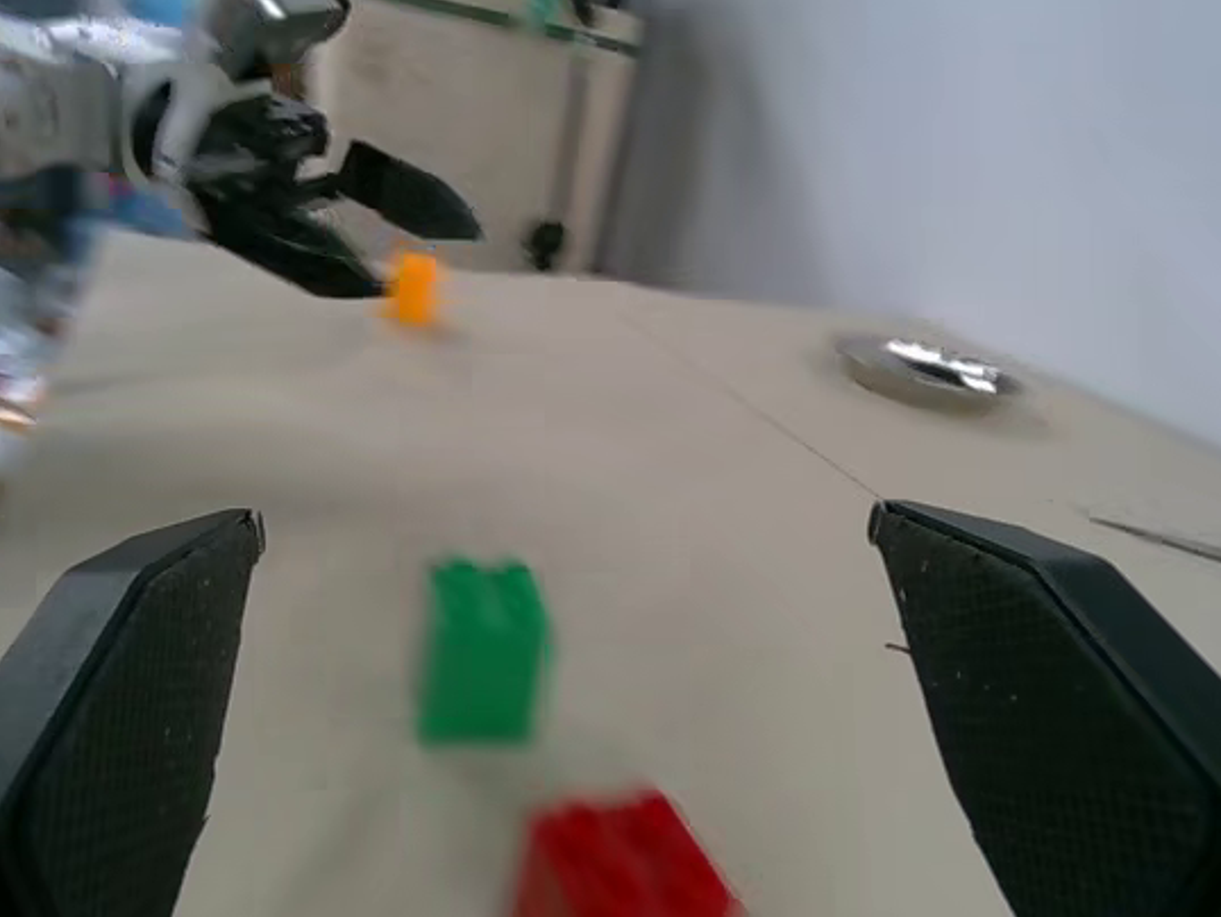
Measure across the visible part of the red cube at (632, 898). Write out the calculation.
True size ≈ 4.5 cm
Edge pixels: (511, 898), (738, 898)
Apparent size = 738 - 511 = 227 px
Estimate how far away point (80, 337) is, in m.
0.499
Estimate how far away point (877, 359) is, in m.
0.706
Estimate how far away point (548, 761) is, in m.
0.254
